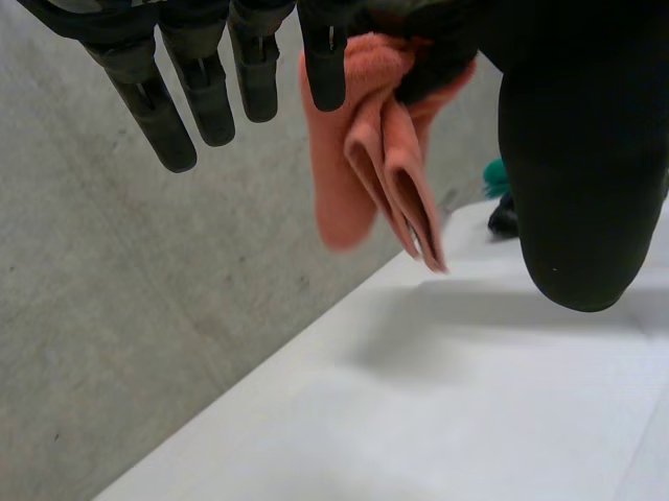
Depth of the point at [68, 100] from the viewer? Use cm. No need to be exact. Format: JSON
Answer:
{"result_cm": 57}
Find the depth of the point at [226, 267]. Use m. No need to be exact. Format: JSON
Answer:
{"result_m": 0.68}
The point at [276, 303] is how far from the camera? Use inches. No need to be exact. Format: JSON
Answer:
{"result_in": 28}
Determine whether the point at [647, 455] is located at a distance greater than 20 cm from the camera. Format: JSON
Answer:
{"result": true}
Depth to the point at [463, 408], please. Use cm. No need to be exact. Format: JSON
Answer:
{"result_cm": 36}
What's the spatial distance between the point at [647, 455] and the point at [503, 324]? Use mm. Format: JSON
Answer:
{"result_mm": 203}
